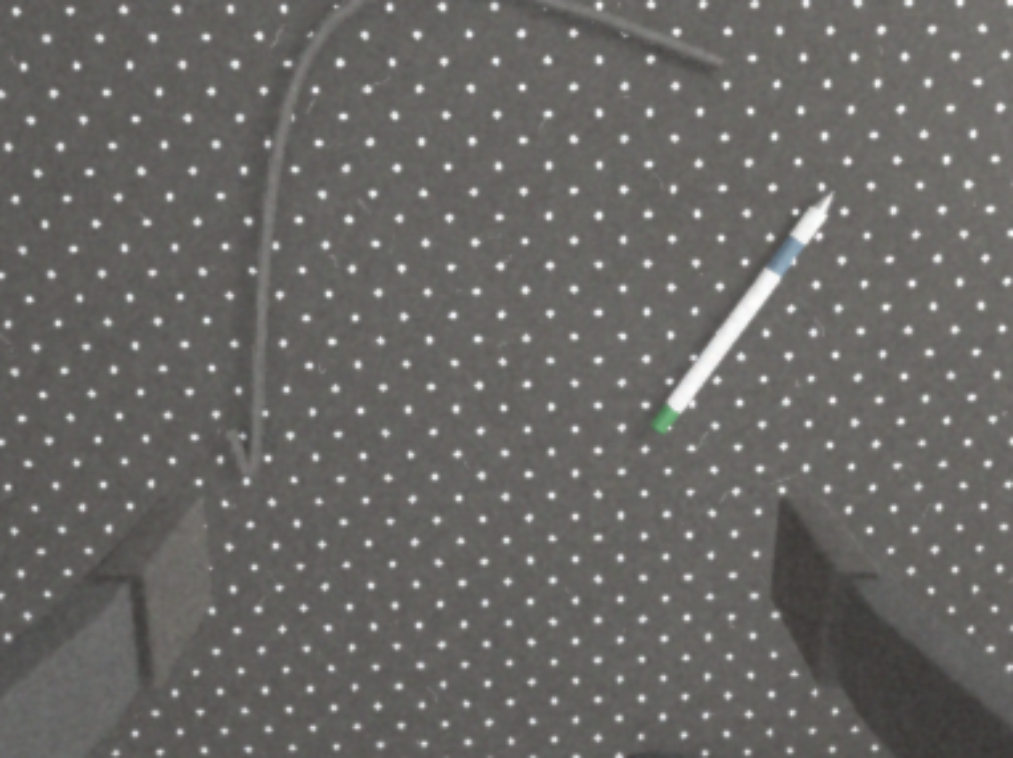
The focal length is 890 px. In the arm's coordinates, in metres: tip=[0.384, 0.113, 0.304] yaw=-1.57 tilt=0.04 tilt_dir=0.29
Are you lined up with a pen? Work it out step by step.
Pen: pixel (741, 314)
Spot straight below the gripper: (503, 267)
Error right in the image: about 0.115 m
Error up in the image: about -0.020 m
Image right, in the arm's axes = (cos(yaw), sin(yaw)) = (cos(-1.57), sin(-1.57)) = (0.001, -1.000)
Image up, in the arm's axes = (-sin(yaw), cos(yaw)) = (1.000, 0.001)
Move = error right * image right + error up * image up = 0.115 * (0.001, -1.000) + (-0.020) * (1.000, 0.001) = (-0.020, -0.115) m
Goal = tip + move = (0.384, 0.113) + (-0.020, -0.115) = (0.364, -0.002) m
Distance to move = sqrt((-0.020)^2 + (-0.115)^2) = 0.117 m
Lined up (within 0.02 m)? 0.117 >= 0.02, so no
